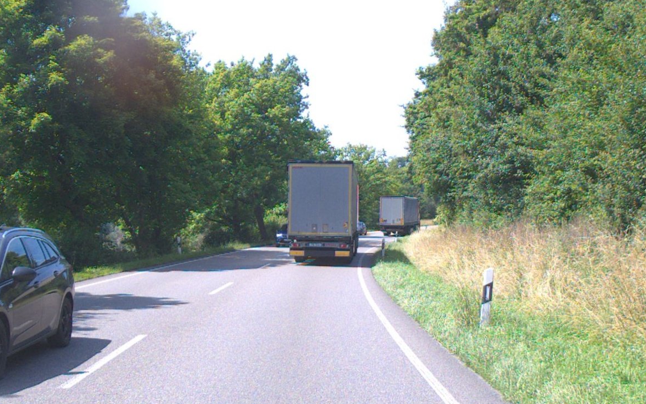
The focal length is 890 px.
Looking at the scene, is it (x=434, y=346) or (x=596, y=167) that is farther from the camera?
(x=596, y=167)

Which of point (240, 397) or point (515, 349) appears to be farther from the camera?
point (515, 349)

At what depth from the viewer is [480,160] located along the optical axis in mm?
33810

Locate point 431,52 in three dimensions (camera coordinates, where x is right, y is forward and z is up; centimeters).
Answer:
(730, 6107, 966)

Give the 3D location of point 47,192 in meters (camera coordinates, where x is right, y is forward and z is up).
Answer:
(-12.49, 39.98, 0.39)

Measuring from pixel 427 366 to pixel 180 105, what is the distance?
1204 inches

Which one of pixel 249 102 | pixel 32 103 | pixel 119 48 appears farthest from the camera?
pixel 249 102

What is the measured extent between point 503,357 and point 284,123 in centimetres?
5411

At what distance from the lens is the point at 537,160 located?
92.2ft

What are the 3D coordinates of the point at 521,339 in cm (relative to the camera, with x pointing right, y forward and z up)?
(243, 1101, -161)

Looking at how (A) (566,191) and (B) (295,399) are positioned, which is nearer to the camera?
(B) (295,399)

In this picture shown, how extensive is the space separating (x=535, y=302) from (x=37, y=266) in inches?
336

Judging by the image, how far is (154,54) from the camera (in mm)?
38093

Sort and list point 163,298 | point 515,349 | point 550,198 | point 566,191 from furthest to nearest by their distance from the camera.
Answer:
point 550,198, point 566,191, point 163,298, point 515,349

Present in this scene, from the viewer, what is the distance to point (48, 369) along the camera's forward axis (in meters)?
9.48

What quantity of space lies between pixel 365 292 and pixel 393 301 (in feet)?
8.29

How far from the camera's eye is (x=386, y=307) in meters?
17.7

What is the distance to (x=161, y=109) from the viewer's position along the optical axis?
3652cm

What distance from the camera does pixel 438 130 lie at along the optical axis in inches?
1886

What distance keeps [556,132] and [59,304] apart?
16.0 meters

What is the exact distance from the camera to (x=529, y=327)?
11.4 m

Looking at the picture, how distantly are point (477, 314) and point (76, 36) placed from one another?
2505 centimetres

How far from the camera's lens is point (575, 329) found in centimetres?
1244
